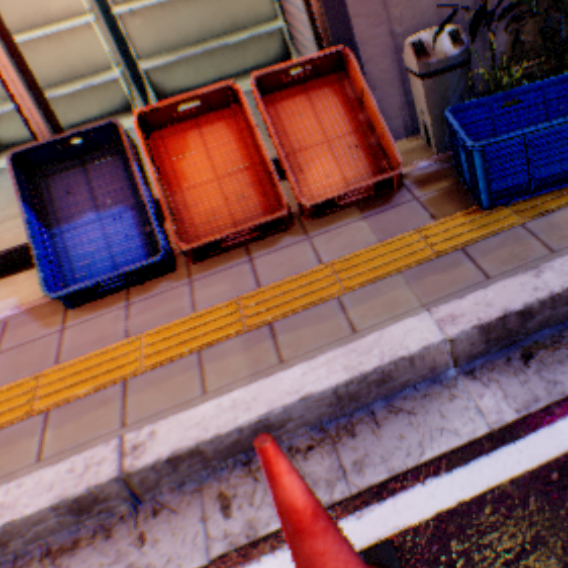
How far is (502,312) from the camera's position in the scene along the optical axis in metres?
2.67

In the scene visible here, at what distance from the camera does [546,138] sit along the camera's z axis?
124 inches

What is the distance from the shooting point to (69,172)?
13.8 ft

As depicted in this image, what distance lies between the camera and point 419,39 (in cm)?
385

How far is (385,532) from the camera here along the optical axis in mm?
2282

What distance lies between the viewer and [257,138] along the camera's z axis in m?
4.01

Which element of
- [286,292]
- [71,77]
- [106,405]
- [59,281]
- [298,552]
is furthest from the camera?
[71,77]

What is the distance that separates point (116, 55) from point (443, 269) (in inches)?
192

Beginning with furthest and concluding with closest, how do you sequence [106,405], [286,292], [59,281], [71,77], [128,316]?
1. [71,77]
2. [59,281]
3. [128,316]
4. [286,292]
5. [106,405]

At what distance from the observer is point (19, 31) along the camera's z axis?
6574 mm

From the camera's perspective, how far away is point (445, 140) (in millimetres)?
4090

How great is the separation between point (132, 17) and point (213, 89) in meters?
3.14

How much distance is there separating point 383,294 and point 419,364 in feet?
1.60

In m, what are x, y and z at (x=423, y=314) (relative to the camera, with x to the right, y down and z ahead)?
(0.64, 0.14, 2.85)

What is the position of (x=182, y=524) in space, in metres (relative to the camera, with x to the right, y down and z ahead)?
(-0.35, 0.92, 2.65)

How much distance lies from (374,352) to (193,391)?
2.67ft

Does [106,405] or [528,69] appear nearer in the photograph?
[106,405]

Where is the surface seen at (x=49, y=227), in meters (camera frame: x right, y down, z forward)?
(-1.29, -0.34, 4.12)

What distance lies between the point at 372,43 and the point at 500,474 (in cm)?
296

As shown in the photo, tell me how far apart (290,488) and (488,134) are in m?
2.81

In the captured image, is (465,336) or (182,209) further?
(182,209)

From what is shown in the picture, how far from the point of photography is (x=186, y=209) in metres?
4.04
